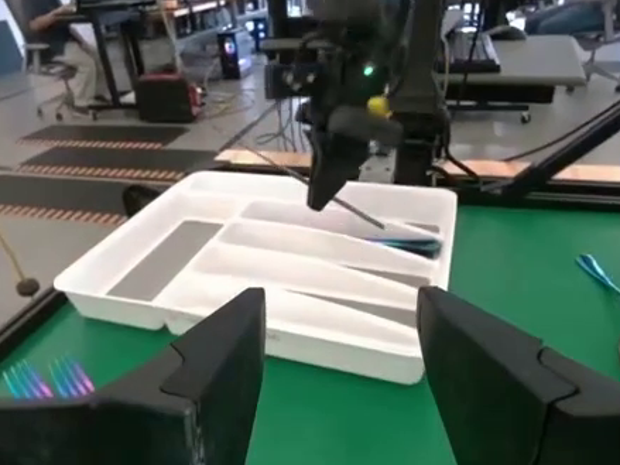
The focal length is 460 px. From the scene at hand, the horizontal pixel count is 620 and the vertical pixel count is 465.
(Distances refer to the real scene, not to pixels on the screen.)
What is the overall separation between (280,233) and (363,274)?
4.77 inches

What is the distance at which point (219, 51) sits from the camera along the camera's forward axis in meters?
5.232

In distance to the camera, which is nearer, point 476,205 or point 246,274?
point 246,274

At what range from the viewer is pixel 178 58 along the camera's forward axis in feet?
14.964

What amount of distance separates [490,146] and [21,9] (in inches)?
170.34

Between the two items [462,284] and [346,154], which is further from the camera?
[462,284]

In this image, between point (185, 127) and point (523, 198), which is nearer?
point (523, 198)

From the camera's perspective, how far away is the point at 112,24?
4.235 m

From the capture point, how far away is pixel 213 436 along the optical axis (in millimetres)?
65

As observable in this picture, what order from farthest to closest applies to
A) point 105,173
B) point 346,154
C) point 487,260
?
point 105,173, point 487,260, point 346,154

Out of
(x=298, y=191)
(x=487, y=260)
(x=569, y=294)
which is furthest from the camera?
(x=298, y=191)

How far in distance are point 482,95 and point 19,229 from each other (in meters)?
2.622

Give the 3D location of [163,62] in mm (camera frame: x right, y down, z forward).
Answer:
(-1537, -1773, 4760)

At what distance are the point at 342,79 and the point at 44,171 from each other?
3.625 m

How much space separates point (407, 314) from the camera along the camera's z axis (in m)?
0.470

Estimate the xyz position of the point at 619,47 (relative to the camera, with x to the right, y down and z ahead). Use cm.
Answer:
(264.4, -158.2, 390.0)

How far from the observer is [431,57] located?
23.59 inches

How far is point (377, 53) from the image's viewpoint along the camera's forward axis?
1.304ft

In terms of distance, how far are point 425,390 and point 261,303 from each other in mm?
345

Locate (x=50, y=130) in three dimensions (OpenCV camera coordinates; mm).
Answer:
(-2462, -963, 4288)

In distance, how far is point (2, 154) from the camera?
149.97 inches

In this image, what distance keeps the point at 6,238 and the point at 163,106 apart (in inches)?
78.45

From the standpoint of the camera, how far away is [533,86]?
1123 millimetres
